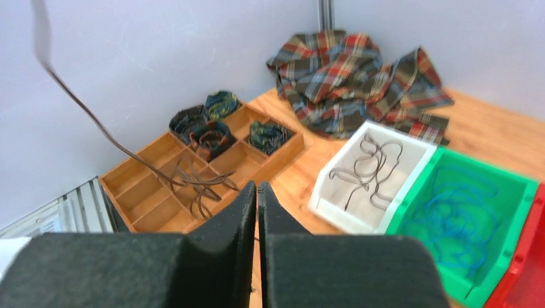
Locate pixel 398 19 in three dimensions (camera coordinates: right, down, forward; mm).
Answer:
(294, -305, 628)

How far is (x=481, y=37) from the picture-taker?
0.51m

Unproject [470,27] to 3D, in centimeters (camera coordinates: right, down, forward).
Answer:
(38.1, -23.7, 52.0)

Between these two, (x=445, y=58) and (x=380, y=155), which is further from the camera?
(x=445, y=58)

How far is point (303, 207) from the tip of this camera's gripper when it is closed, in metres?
0.35

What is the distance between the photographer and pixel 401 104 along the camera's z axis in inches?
23.50

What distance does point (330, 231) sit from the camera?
43.9cm

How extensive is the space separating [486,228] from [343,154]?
22.3 centimetres

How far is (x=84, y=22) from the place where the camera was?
48.6cm

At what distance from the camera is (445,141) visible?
51.3 centimetres

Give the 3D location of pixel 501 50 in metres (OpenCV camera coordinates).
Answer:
(0.423, -0.187, 0.499)

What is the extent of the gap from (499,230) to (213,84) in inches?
24.51

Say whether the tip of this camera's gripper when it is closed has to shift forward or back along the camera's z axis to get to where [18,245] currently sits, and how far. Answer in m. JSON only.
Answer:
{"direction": "forward", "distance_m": 0.169}

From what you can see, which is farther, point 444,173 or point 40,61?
point 40,61

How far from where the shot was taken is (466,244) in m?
0.38

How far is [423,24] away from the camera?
0.59 m

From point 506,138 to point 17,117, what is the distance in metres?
0.89

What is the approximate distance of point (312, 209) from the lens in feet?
1.44

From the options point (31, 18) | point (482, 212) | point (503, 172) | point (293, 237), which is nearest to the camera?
point (293, 237)

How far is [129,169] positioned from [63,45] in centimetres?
25.8

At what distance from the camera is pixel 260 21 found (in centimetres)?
68.6

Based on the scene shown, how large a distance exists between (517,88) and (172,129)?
2.241 ft

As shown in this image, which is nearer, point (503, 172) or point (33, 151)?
point (503, 172)

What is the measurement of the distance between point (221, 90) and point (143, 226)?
35.4 cm

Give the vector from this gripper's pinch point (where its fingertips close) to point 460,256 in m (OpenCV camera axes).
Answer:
(0.266, 0.124, 0.225)

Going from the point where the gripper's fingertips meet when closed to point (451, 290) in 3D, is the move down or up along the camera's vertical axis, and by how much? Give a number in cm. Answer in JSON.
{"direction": "down", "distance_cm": 14.5}

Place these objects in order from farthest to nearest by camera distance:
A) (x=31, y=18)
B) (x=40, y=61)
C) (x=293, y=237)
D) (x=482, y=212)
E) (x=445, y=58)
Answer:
(x=445, y=58) > (x=40, y=61) > (x=31, y=18) > (x=482, y=212) > (x=293, y=237)
